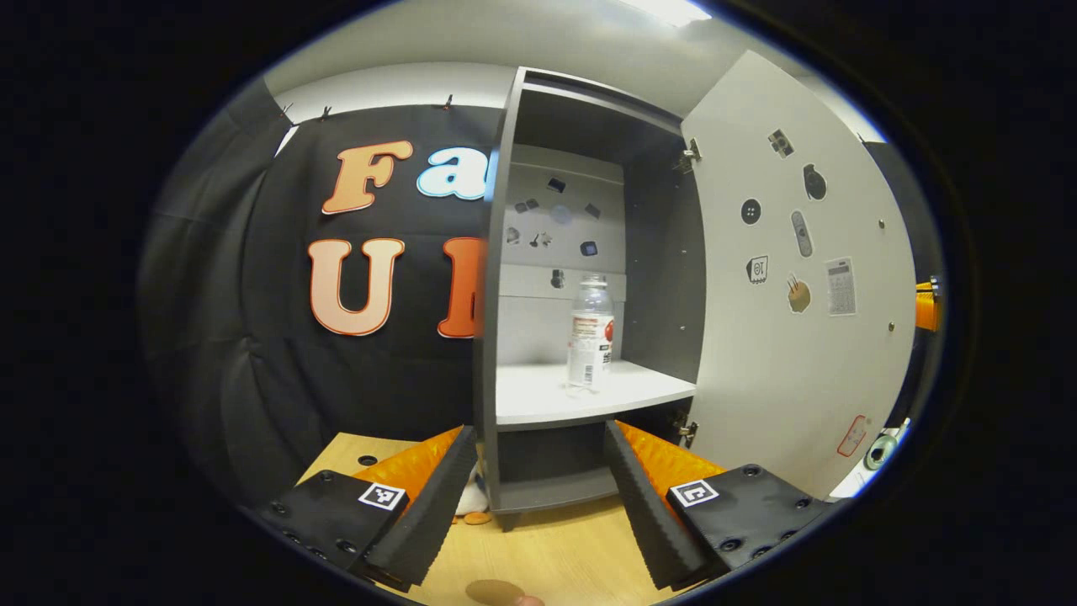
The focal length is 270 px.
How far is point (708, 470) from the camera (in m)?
0.08
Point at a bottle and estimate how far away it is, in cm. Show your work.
Location: (592, 308)
Edge pixels: (571, 330), (613, 334)
Span in the image = √((613 - 571)² + (334 - 330)²) = 42 px
True span ≈ 6.0 cm
Depth = focal length × true span / span in the image = 270 × 6.0 / 42 = 38.6 cm
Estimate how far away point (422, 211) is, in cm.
65.0
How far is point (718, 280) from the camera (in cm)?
36.0
